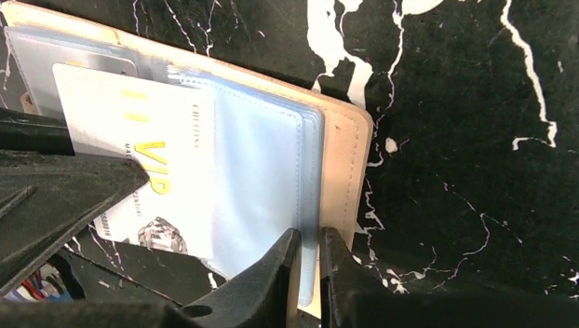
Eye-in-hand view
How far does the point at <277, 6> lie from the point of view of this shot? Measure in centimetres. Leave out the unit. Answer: 11.8
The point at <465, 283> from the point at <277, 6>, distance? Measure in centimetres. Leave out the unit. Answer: 10.6
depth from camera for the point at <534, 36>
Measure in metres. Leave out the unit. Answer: 0.086
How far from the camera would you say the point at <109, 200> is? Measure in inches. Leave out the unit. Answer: 6.4
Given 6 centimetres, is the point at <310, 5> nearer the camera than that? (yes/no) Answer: no
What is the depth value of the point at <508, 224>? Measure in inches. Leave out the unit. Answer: 4.4
